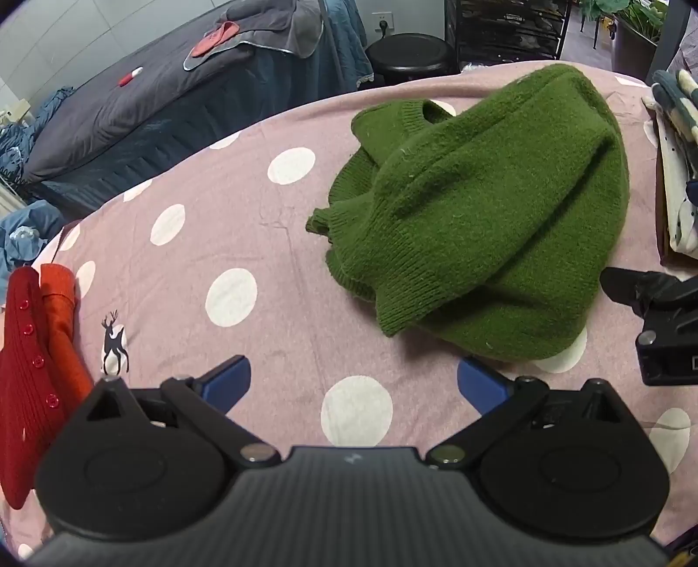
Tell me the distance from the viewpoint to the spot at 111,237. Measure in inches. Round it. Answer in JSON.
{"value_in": 16}
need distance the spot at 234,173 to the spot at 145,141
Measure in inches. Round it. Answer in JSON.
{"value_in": 26}
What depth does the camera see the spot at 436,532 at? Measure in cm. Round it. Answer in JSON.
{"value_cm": 4}
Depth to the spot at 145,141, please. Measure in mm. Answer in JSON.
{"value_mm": 778}
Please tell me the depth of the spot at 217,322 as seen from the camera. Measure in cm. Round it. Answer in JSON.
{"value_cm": 32}
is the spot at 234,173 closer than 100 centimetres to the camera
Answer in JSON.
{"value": true}
